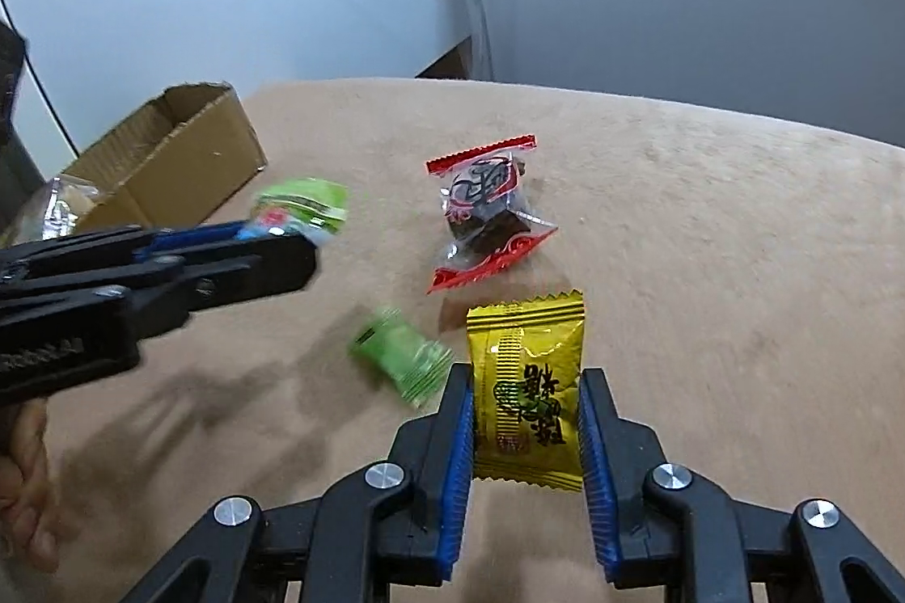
[request] What's the minimum gripper opening that fits around the yellow packet at (524, 348) in cm? No need to be exact.
[reply] 2
[request] how far away is the candy wrapper at (492, 224) from the camera in this shot
[cm] No need to be exact.
[reply] 20
[request] In this picture, how far from the camera is the green packet at (416, 363) in cm? No need to be exact.
[reply] 18
